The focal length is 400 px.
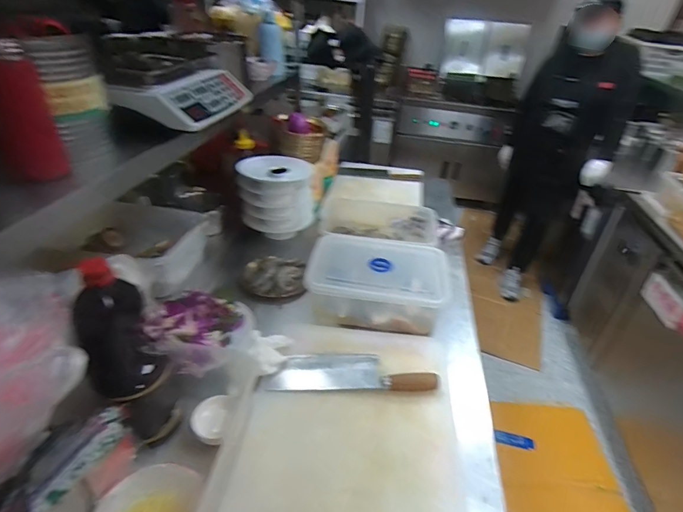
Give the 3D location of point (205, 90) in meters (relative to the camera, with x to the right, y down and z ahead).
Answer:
(-0.260, -0.321, 0.785)

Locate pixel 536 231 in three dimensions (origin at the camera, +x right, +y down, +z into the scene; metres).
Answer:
(1.077, -0.137, 2.134)

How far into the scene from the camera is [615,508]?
4.043 feet

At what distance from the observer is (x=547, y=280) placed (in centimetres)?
215.4

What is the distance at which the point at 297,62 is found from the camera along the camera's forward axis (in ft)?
4.364

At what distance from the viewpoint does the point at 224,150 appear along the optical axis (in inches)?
46.86

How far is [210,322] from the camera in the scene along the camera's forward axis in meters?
0.735

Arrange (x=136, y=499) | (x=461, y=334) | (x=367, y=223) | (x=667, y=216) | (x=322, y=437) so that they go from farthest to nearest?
(x=667, y=216), (x=367, y=223), (x=461, y=334), (x=322, y=437), (x=136, y=499)

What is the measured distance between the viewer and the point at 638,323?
1434mm

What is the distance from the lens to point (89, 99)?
1.971 ft

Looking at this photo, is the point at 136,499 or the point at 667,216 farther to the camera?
the point at 667,216

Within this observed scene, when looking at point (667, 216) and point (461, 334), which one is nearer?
point (461, 334)

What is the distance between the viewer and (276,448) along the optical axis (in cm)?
60.7

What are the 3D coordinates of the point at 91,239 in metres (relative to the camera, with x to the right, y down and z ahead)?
(-0.534, -0.035, 0.884)

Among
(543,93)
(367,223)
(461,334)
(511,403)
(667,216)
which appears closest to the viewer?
(461,334)

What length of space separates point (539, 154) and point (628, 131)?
67.4cm

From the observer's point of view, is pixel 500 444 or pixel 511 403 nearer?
pixel 500 444

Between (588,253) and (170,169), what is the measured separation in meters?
1.809

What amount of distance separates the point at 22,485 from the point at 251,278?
553 millimetres

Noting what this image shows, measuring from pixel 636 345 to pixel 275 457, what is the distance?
1.470 meters

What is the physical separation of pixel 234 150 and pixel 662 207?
1.506 m

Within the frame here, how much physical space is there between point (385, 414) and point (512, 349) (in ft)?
4.432

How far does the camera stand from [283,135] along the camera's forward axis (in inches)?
43.59
